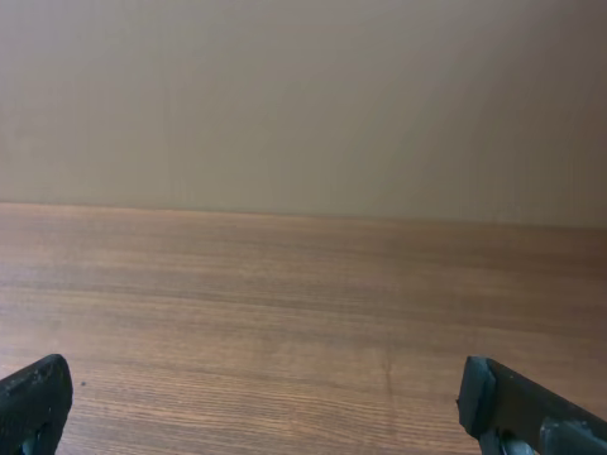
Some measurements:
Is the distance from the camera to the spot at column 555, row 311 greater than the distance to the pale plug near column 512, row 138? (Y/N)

No pale plug in view, so I can't say.

Give a pixel on the pale wall, and its distance along the optical axis in centimetres.

column 277, row 87, 55.9 centimeters

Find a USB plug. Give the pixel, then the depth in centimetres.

No USB plug in view, so I can't say.

Depth estimate for the spot at column 254, row 82, please. I need it in centimetres. Use a full sentence.

The z-distance from the camera to the spot at column 254, row 82 is 55.6 centimeters.

